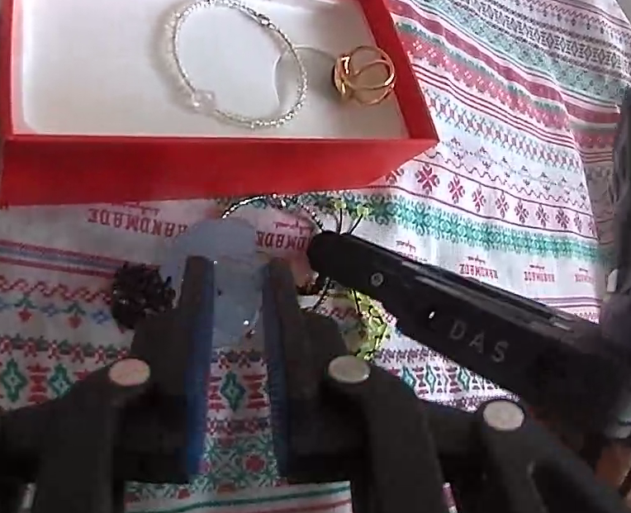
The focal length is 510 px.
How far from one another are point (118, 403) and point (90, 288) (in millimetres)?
113

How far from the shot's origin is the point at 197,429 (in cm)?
7.6

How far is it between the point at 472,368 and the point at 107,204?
140mm

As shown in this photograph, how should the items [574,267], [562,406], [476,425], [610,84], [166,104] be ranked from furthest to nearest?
[610,84]
[574,267]
[166,104]
[562,406]
[476,425]

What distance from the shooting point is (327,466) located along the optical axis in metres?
0.074

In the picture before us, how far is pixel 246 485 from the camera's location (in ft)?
0.607

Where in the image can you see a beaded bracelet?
(237,61)

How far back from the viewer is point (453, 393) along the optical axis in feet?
0.881

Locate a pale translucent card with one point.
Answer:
[220, 259]

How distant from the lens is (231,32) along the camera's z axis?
19.3 centimetres

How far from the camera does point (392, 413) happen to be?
0.251ft

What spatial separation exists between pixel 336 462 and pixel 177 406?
0.087ft

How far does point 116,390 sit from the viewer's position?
7.5 cm

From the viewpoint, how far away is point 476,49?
0.363m

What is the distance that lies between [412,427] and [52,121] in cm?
13.3

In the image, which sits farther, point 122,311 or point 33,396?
point 122,311

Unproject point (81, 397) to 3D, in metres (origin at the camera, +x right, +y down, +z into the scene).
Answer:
(-0.035, 0.024, 0.073)

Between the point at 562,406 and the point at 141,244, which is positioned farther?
the point at 141,244

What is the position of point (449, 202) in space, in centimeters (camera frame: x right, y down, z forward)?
(8.1, -3.0, 30.0)
